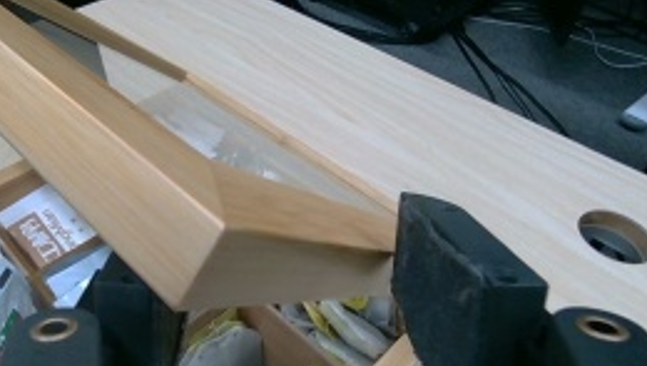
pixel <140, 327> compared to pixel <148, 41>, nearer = pixel <140, 327>
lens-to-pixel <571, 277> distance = 376mm
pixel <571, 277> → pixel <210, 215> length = 364mm
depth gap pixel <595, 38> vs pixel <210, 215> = 1958mm
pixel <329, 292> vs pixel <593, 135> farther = pixel <593, 135>
